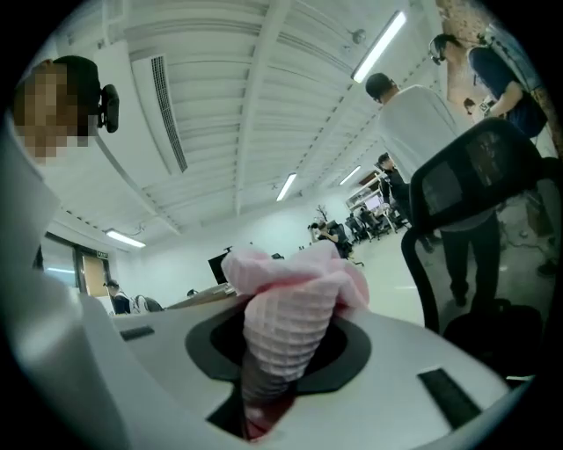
The image puts the point at [336, 241] at a depth of 2.64 metres.
Looking at the point at [223, 191] and the point at [215, 157], what sits nearer the lens is the point at [215, 157].
In camera coordinates, the point at [300, 191] has a depth of 5.13 metres.
